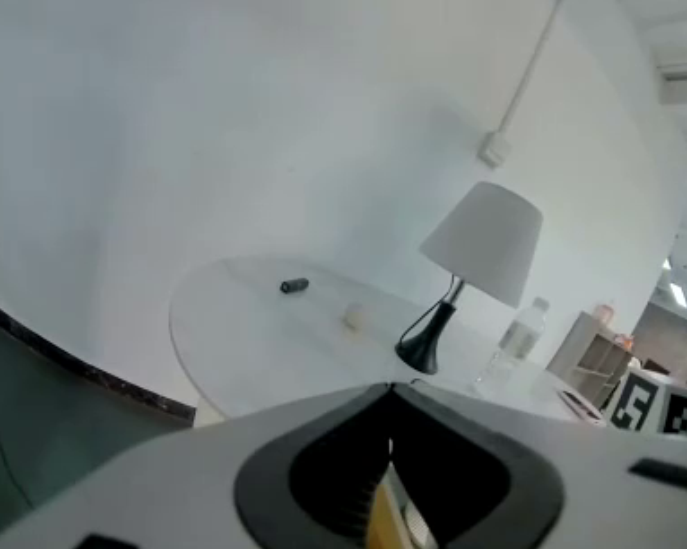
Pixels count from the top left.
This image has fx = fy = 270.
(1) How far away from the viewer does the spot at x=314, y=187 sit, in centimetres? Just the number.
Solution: 73.6
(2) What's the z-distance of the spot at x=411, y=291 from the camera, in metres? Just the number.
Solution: 0.901
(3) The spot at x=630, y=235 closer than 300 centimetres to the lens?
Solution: yes
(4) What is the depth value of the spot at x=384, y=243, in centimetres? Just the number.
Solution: 82.5
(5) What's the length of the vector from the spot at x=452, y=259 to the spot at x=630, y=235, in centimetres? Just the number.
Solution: 161.7
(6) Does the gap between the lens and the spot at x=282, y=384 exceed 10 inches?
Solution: yes
